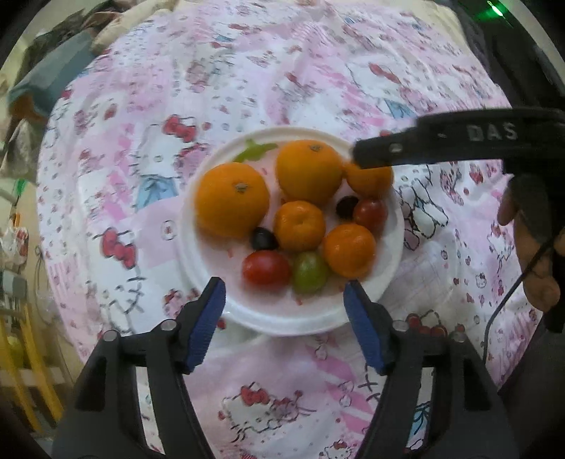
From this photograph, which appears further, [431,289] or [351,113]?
[351,113]

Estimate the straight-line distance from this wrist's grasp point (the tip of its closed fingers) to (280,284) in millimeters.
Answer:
37

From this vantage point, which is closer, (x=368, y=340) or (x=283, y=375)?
(x=368, y=340)

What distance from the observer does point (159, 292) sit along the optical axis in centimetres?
16.6

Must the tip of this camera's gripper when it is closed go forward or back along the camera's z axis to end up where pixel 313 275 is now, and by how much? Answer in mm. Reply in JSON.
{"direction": "forward", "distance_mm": 33}

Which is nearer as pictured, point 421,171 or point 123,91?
point 421,171

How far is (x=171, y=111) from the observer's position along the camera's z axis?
240mm

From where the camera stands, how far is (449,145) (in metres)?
0.068

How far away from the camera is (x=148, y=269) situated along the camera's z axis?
17.1 cm

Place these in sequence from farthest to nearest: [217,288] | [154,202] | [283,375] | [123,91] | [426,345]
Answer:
[123,91], [154,202], [283,375], [217,288], [426,345]

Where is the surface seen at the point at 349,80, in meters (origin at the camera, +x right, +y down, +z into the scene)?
(0.097, -0.216, 0.258)

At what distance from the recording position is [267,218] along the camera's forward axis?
198 millimetres

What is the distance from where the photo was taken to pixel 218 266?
17.6 centimetres

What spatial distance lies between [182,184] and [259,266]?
0.399 ft

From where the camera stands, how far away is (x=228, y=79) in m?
0.244

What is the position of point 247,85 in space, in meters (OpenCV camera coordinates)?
(-0.048, -0.189, 0.244)

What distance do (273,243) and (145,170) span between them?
16.7cm

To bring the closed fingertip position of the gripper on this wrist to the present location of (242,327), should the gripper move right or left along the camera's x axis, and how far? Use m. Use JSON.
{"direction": "left", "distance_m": 0.034}

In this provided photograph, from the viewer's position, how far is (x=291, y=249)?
0.565ft

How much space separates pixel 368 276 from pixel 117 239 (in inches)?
9.27

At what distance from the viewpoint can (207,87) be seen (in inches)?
10.12

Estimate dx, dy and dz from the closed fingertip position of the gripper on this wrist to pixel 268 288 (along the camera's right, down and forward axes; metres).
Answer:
(-0.011, 0.013, 0.034)

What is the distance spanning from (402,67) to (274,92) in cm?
24.9

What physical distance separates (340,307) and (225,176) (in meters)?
0.132

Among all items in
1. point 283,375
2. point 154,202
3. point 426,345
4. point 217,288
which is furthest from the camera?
point 154,202

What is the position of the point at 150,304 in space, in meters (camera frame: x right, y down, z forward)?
(-0.117, 0.068, 0.158)

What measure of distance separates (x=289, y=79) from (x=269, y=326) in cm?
29.2
